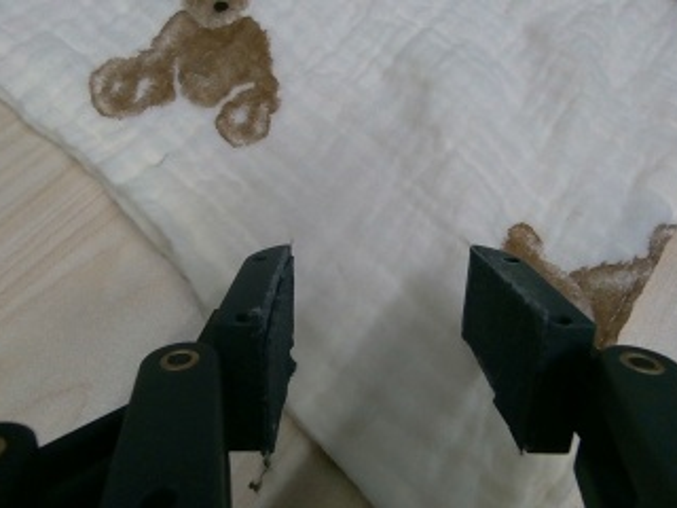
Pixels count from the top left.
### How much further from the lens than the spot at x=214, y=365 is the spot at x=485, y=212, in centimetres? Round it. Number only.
7

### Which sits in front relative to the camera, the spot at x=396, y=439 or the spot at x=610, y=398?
spot at x=610, y=398

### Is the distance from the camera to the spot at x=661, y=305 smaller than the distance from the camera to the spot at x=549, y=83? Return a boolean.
true

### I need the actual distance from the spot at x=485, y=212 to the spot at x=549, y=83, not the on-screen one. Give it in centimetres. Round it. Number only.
6

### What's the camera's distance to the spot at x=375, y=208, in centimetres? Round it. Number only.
14

